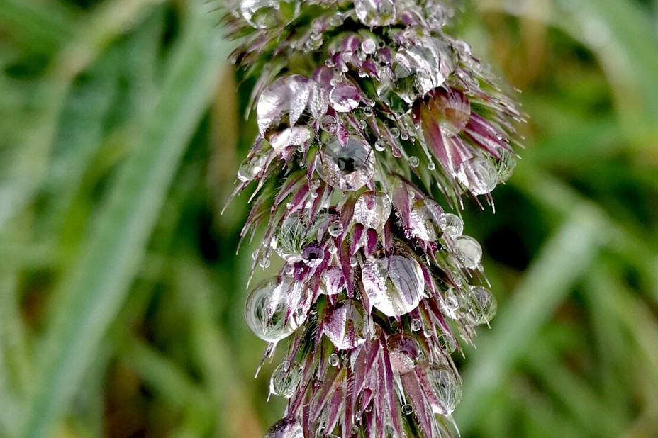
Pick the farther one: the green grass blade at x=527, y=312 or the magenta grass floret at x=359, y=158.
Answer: The green grass blade is the farther one.
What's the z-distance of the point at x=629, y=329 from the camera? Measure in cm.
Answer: Looks like 17.9 centimeters.
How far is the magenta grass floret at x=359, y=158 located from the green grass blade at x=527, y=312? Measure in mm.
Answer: Just about 84 millimeters.
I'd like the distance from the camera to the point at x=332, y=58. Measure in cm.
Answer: Roughly 8.0 centimeters.
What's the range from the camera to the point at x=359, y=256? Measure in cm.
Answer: Looks like 7.6 centimeters.
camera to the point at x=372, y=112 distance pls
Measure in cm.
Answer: Close to 7.8 centimeters.
